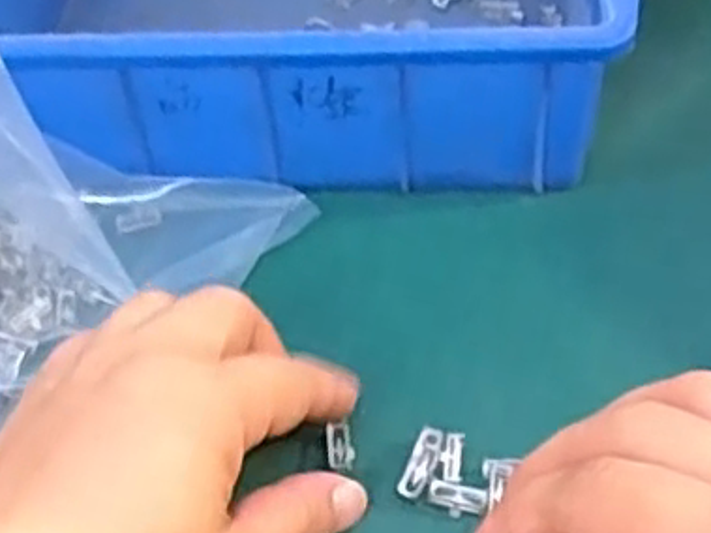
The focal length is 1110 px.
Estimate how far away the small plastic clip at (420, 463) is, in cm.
31.8
